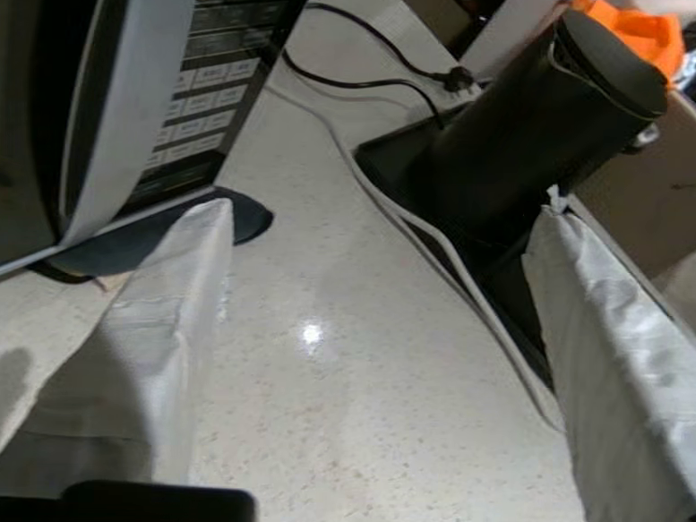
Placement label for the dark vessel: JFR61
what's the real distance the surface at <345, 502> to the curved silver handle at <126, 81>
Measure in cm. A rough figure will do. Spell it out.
Twenty-eight centimetres.
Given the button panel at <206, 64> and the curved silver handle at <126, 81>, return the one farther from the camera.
The button panel.
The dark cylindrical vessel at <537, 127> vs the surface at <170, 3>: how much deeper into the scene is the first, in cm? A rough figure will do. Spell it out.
Twenty-seven centimetres.
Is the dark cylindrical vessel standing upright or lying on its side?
The dark cylindrical vessel is standing upright.
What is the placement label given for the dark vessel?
JFR61
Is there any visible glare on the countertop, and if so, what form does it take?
Yes, a small bright spot
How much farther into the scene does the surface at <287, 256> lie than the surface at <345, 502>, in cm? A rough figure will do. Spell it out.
Nine centimetres.
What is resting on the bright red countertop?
The countertop is not bright red but pale and speckled, and a dark cylindrical vessel and an appliance with a button panel rest on it.
